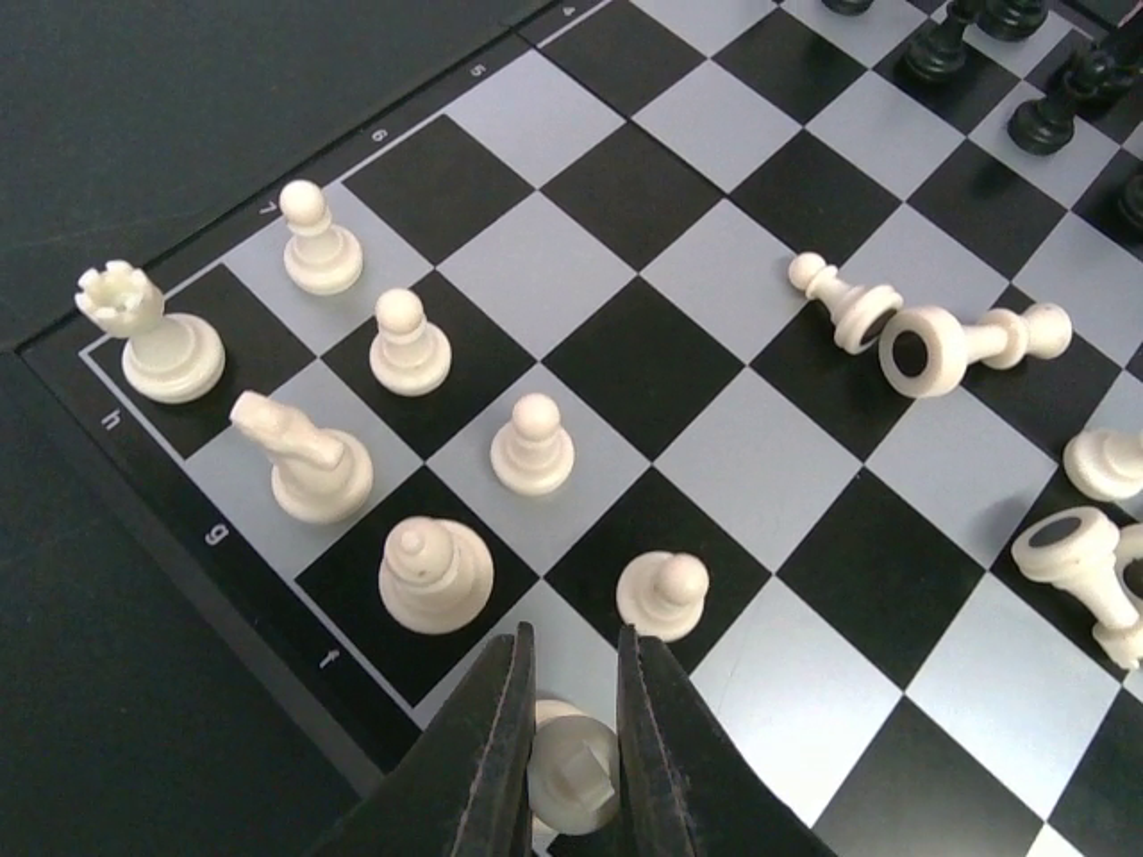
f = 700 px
- the white pawn at (324,250) estimated length: 2 cm
- range to the board at (593,200): 16 cm
- the white pawn at (324,250) distance to camera: 14 cm
